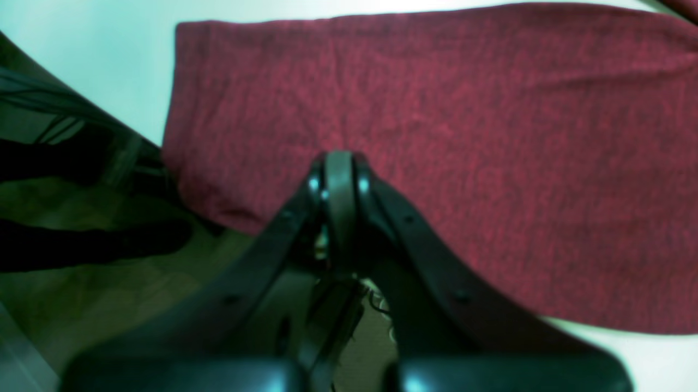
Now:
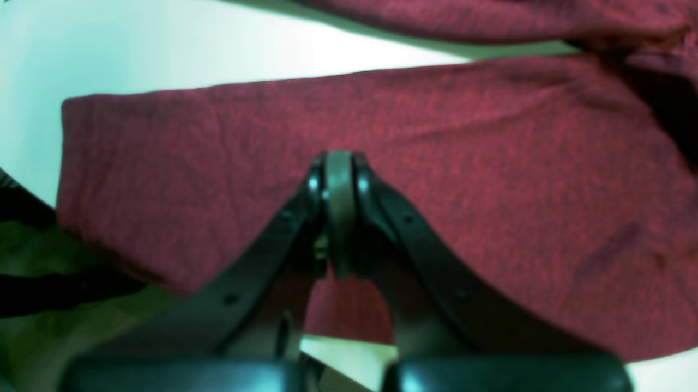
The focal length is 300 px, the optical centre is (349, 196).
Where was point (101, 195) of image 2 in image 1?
[210, 126]
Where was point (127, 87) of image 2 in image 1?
[241, 16]
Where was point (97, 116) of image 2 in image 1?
[211, 43]
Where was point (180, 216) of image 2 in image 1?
[288, 155]
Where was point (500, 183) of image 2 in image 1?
[656, 143]
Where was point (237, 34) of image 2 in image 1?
out of view
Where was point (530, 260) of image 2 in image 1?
[681, 233]
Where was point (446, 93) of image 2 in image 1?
[602, 37]
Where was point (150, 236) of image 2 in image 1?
[257, 172]
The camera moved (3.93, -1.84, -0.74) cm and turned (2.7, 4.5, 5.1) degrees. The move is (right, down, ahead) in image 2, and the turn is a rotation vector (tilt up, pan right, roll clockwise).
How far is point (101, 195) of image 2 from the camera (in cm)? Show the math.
In image 1: (210, 126)
Lens distortion: small
Without the rotation = (210, 126) rotated by (-2.7, -4.5, -5.1) degrees = (176, 152)
Parallax in x = 176 - 101 = 75 px
Pixels from centre = 176 - 349 = -173 px
Depth = (focal length * move right - pixels from centre * move ahead) / parallax = (300 * 3.93 - (-173) * (-0.74)) / 75 = (1179 - 128.02) / 75 = 1050.98 / 75 = 14.0 cm
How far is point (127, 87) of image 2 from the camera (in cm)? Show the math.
In image 1: (241, 16)
Lens distortion: small
Without the rotation = (241, 16) rotated by (-2.7, -4.5, -5.1) degrees = (202, 40)
Parallax in x = 202 - 127 = 75 px
Pixels from centre = 202 - 349 = -147 px
Depth = (focal length * move right - pixels from centre * move ahead) / parallax = (300 * 3.93 - (-147) * (-0.74)) / 75 = (1179 - 108.78) / 75 = 1070.22 / 75 = 14.3 cm
